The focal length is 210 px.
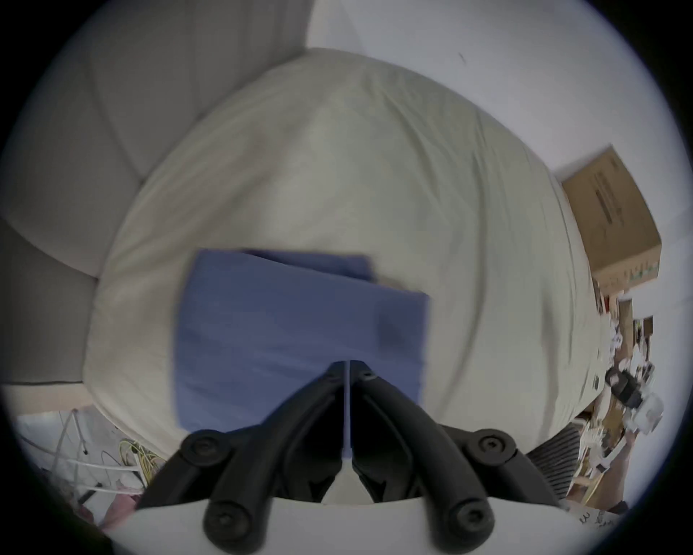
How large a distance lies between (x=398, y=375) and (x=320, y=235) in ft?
0.55

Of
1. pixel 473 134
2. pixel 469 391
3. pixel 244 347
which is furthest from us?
pixel 473 134

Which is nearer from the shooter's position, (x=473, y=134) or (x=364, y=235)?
(x=364, y=235)

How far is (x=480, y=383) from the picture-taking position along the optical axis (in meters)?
0.22

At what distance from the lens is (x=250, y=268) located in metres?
0.19

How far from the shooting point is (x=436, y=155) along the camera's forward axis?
28.2 cm

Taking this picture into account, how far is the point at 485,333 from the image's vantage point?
235mm

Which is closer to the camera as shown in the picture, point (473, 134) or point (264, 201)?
point (264, 201)

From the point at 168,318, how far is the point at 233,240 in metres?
0.12

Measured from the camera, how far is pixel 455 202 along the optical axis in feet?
0.88

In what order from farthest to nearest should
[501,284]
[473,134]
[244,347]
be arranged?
[473,134] → [501,284] → [244,347]

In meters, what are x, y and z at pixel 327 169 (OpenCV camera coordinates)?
(-0.023, -0.132, 0.226)

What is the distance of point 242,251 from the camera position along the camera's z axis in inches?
7.37

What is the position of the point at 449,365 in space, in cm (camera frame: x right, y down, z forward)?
(12.4, 10.5, 21.3)

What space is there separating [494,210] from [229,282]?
41.5 cm

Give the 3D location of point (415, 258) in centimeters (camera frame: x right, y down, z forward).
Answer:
(8.0, -2.3, 22.8)

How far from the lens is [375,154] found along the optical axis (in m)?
0.25

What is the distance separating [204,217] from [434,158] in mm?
339

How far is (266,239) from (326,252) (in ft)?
0.20

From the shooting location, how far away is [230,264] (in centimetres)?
18.4

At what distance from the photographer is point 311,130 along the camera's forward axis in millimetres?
234

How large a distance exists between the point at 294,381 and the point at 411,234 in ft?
0.68

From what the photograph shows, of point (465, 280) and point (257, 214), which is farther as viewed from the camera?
point (465, 280)
